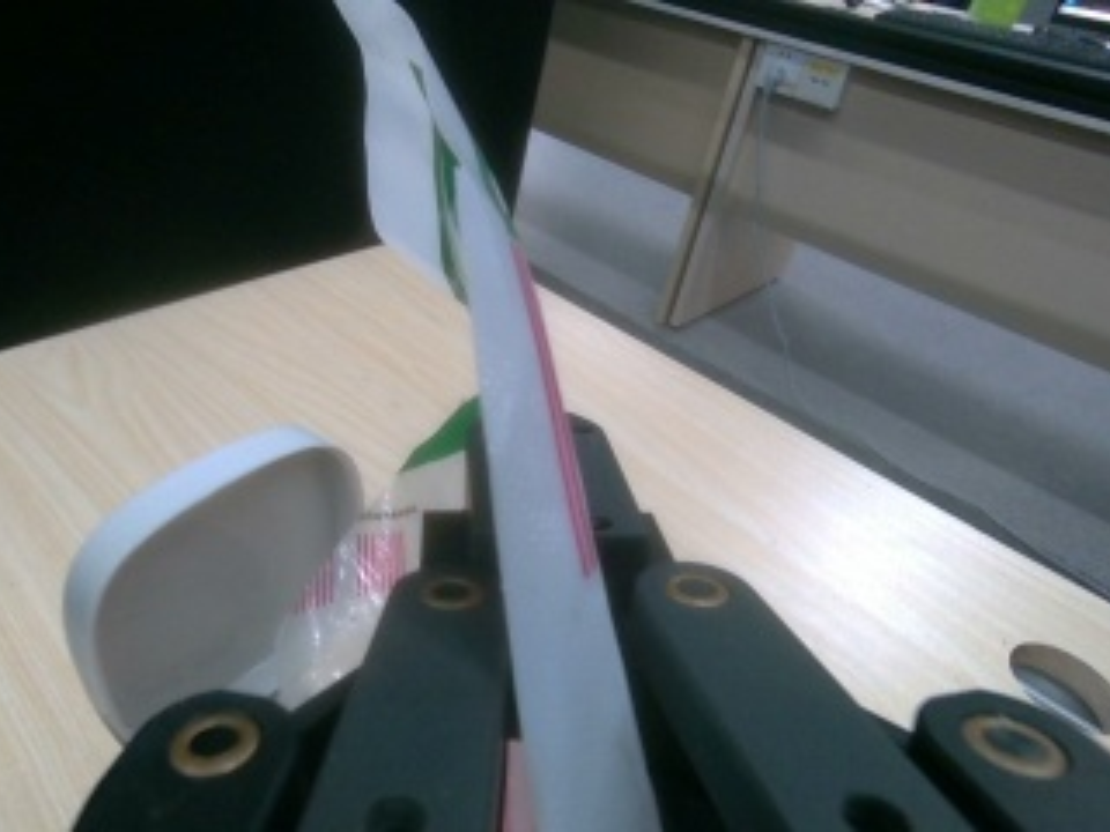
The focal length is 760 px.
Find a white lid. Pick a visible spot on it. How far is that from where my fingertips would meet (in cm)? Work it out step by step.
Where the fingertips would meet: pixel (516, 460), depth ≈ 11.2 cm
White lid: pixel (199, 559), depth ≈ 16.1 cm
Ahead = object depth - fingertip depth = 16.1 - 11.2 = 4.9 cm
Right of the fingertips ≈ -6.4 cm
Down from the fingertips ≈ 2.4 cm
Distance = sqrt(ahead^2 + right^2 + down^2) = sqrt(4.9^2 + (-6.4)^2 + 2.4^2) = 8.4 cm
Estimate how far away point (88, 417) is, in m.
0.437
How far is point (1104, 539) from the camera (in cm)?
149.5
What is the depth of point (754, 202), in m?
1.638
